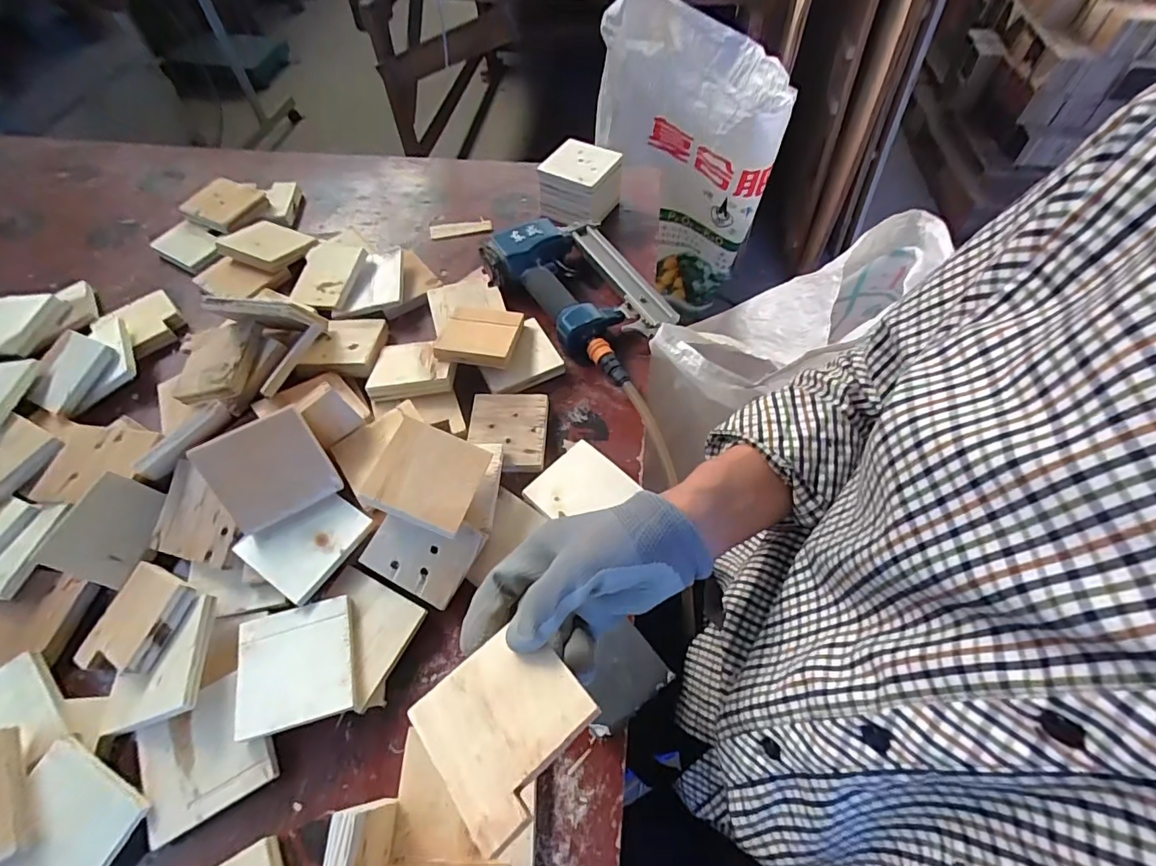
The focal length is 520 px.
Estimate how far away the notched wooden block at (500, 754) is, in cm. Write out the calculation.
Edge pixels: (450, 800), (581, 684)
True span ≈ 9.8 cm
Apparent span = √((581 - 450)² + (800 - 684)²) = 175 px
Distance from the camera = focal length × true span / apparent span = 520 × 9.8 / 175 = 29.1 cm
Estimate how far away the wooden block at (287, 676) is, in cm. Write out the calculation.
Edge pixels: (346, 596), (236, 740)
True span ≈ 15.0 cm
Apparent span = √((346 - 236)² + (740 - 596)²) = 181 px
Distance from the camera = focal length × true span / apparent span = 520 × 15.0 / 181 = 43.1 cm
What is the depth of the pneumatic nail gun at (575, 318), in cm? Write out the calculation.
Edge pixels: (487, 239), (630, 384)
True span ≈ 25.9 cm
Apparent span = √((630 - 487)² + (384 - 239)²) = 204 px
Distance from the camera = focal length × true span / apparent span = 520 × 25.9 / 204 = 66.0 cm
